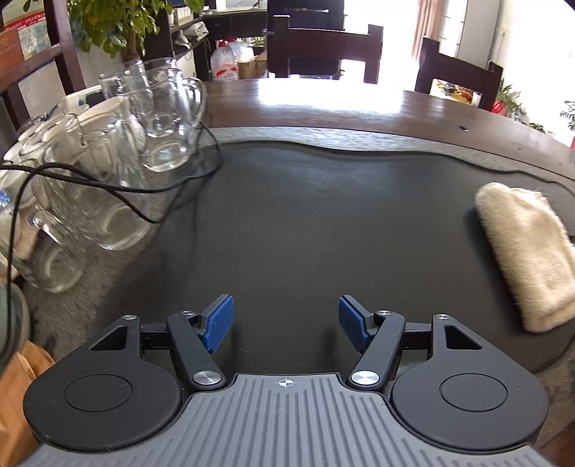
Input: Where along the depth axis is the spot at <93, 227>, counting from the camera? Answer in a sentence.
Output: It's roughly 19.8 cm from the lens.
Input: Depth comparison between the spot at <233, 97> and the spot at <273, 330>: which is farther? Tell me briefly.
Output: The spot at <233, 97>.
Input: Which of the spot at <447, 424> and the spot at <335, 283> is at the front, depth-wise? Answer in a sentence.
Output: The spot at <447, 424> is closest.
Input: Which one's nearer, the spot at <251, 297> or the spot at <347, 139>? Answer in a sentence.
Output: The spot at <251, 297> is in front.
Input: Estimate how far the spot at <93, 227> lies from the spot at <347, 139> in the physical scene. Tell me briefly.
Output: approx 30.4 cm
